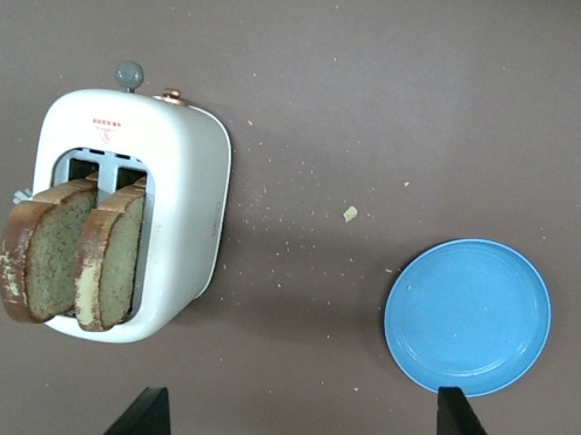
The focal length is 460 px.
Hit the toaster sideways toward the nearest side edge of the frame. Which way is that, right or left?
left
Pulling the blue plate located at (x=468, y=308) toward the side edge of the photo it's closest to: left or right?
right
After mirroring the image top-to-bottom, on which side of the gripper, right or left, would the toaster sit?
left
